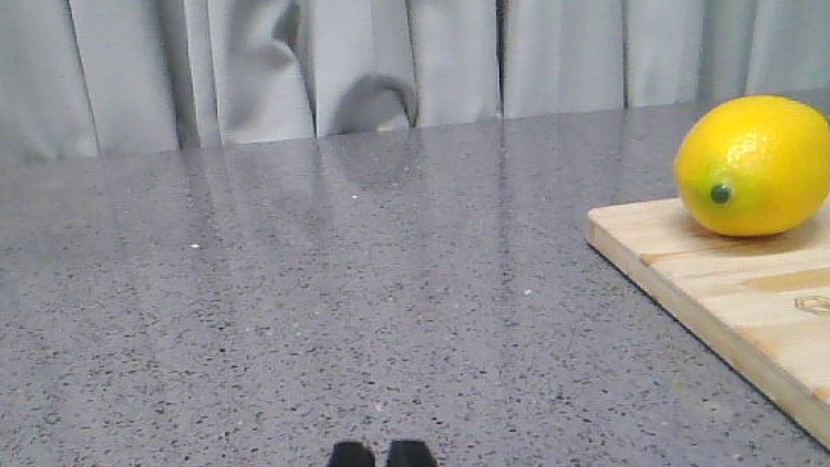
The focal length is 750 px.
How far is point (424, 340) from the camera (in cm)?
33.0
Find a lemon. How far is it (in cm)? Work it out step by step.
Pixel: (755, 166)
Endpoints: (755, 95), (755, 235)
Apparent size = 235 - 95 = 140 px
True size ≈ 6.4 cm
Distance = focal length * true size / apparent size = 750 * 6.4 / 140 = 34.3 cm
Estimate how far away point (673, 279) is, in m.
0.327
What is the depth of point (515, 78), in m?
0.720
